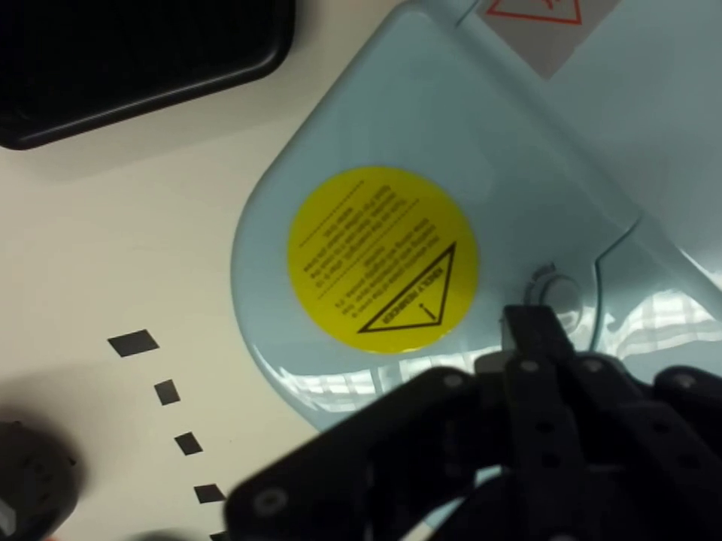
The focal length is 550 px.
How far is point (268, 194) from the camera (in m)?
0.18
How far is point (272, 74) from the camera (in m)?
0.37
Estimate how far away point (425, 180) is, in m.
0.17
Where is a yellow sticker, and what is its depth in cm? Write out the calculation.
Position in the image: (382, 249)
Edges: (288, 259), (477, 259)
Size in the image = 477 - 288 = 189 px
Real size: about 6.4 cm
Distance from the camera = focal length * real size / size in the image = 550 * 6.4 / 189 = 18.6 cm
